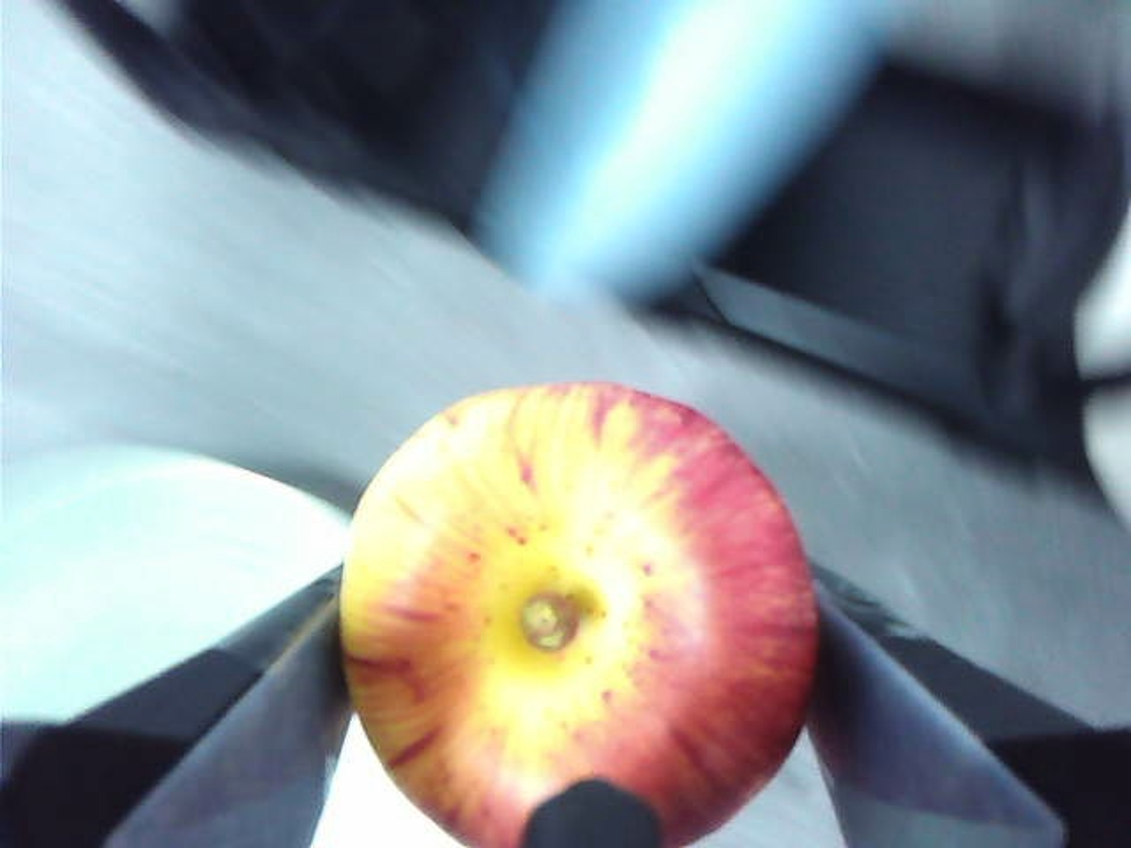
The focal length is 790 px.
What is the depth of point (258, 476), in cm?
24.7
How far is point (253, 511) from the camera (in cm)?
25.0
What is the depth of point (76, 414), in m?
0.27
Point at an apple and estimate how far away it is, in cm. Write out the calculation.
Location: (578, 583)
Opposite edges: (341, 619), (815, 610)
Span in pixels = sqrt((815 - 341)^2 + (619 - 610)^2) = 474 px
Physical span ≈ 6.2 cm
Depth = focal length * physical span / span in pixels = 790 * 6.2 / 474 = 10.3 cm
